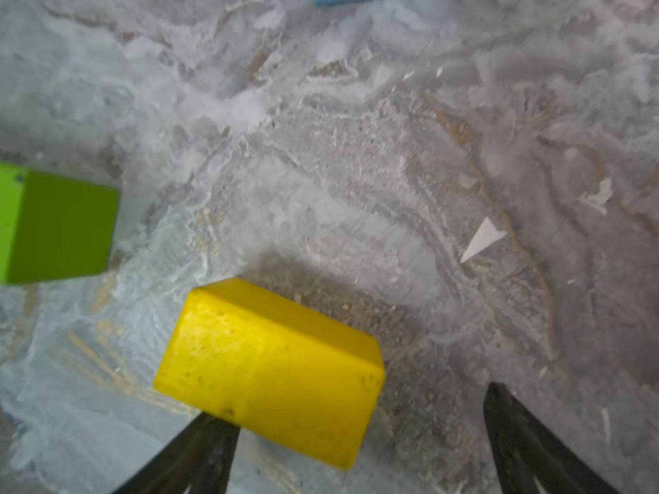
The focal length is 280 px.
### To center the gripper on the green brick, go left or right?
Left.

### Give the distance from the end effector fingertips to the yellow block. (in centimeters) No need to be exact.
4 centimetres.

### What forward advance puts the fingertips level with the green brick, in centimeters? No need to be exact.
1 centimetre.

